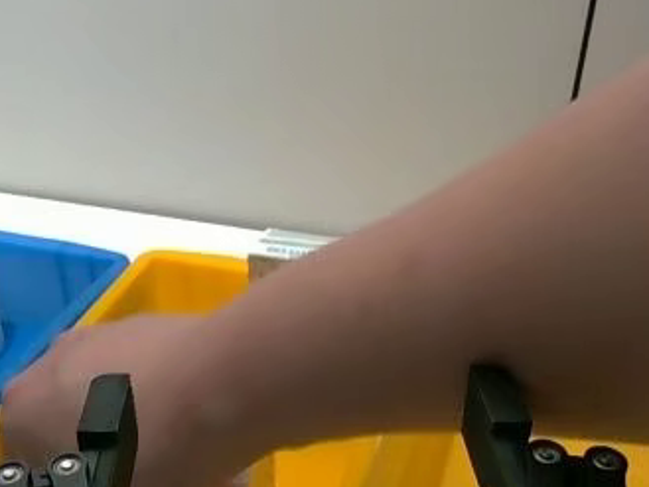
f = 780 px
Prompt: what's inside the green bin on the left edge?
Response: The bin at the left edge is blue, not green.

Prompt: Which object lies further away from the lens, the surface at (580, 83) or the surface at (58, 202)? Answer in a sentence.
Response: The more distant is the surface at (58, 202).

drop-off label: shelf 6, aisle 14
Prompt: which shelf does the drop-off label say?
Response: Shelf 6

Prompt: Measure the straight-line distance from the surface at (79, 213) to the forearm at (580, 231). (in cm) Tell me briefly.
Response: Straight line: 54.9 centimetres.

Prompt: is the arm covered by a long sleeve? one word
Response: No

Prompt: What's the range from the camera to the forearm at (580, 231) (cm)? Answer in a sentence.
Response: The camera is 11.5 centimetres from the forearm at (580, 231).

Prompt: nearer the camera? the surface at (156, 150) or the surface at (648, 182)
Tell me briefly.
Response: The surface at (648, 182), by the look of it.

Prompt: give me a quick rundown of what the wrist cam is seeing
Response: A person's arm reaches across the view from the right and blocks much of the scene. Behind it are blue and yellow plastic bins on a white surface against a plain light grey backdrop. Two black gripper fingers show at the bottom.

